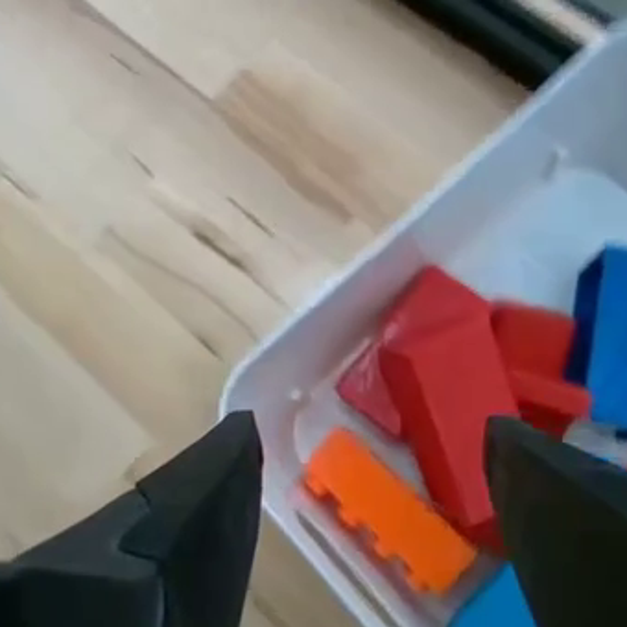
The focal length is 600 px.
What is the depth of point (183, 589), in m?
0.07
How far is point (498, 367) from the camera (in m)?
0.18
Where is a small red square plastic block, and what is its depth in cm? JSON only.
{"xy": [436, 301], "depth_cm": 21.8}
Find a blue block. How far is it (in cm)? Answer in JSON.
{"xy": [620, 279], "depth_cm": 21.3}
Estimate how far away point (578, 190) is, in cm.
25.3
